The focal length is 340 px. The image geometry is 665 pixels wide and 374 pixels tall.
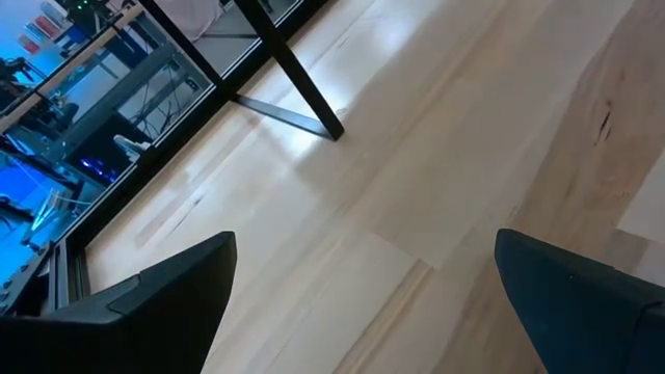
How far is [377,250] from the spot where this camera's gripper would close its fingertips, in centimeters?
6.1

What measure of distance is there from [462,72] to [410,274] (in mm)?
137

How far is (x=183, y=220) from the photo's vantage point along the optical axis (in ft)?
0.92

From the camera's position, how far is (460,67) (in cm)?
21.8

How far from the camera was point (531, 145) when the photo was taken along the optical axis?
6.26 inches

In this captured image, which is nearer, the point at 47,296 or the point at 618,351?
the point at 618,351

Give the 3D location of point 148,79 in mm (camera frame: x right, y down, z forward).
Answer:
(-1476, -872, 2639)

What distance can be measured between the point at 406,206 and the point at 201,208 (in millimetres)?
180

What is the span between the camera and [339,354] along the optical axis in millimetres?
147

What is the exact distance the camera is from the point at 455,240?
0.15m

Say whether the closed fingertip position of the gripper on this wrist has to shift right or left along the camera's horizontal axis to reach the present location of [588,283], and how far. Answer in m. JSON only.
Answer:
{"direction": "right", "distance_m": 0.044}

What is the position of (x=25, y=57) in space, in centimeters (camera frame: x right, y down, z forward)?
(-218.2, -93.2, 235.3)

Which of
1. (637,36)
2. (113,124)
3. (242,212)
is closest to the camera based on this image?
(637,36)

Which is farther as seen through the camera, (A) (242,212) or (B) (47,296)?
(B) (47,296)

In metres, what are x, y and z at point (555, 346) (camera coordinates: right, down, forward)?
(0.054, 0.038, 0.081)

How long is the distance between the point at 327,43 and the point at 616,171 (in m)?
0.28

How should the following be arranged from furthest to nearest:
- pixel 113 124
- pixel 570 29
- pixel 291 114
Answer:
pixel 113 124 > pixel 291 114 > pixel 570 29

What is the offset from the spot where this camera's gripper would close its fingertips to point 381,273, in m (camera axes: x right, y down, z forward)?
(0.012, 0.021, 0.050)

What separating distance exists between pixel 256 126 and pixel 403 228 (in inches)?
7.78

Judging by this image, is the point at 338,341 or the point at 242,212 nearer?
the point at 338,341

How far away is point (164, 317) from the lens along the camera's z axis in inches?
2.75

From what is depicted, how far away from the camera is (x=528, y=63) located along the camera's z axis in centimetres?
19.0

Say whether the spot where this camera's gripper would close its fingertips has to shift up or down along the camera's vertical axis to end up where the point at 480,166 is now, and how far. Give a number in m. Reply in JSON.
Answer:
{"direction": "up", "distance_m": 0.030}

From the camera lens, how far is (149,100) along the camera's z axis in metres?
2.72

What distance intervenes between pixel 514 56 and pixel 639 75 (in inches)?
2.47

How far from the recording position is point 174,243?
268mm
